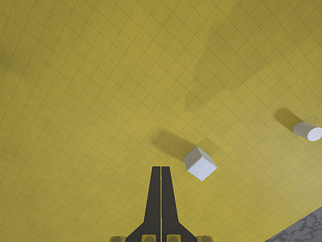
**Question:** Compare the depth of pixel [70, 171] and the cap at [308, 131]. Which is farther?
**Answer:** Pixel [70, 171].

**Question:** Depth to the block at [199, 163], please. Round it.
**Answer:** 0.18 m.

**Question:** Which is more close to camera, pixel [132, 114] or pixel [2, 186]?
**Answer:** Pixel [132, 114].

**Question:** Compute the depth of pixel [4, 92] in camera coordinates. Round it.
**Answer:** 0.18 m.

